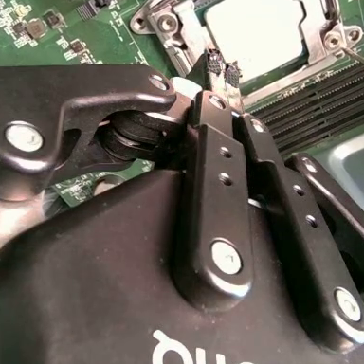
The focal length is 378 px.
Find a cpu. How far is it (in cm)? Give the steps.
Location: (257, 16)
Opposite edges: (220, 49), (299, 6)
Size in the image = sqrt((299 - 220)^2 + (49 - 6)^2) = 90 px
True size: about 4.1 cm
Depth = focal length * true size / size in the image = 378 * 4.1 / 90 = 17.2 cm
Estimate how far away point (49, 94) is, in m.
0.091
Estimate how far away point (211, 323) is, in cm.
6.7
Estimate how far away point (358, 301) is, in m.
0.077
